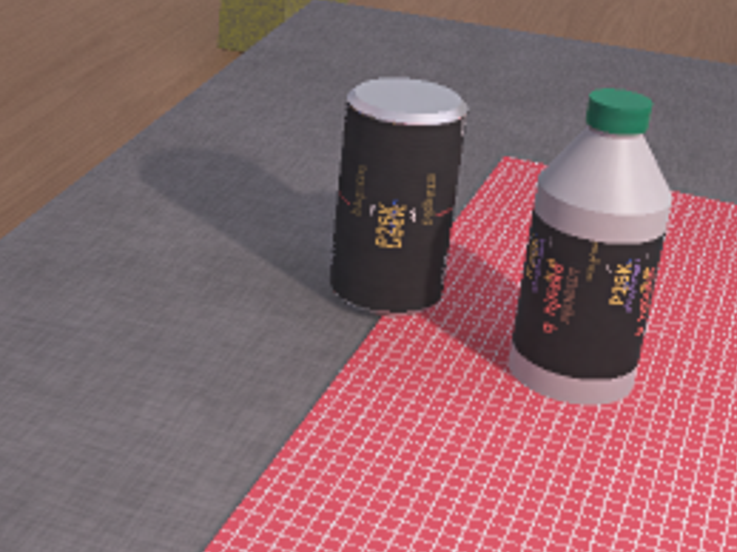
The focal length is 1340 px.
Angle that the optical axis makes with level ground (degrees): 27
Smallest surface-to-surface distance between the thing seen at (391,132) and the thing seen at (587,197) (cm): 5.5
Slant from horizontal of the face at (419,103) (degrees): 2
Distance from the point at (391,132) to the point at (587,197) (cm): 11.4
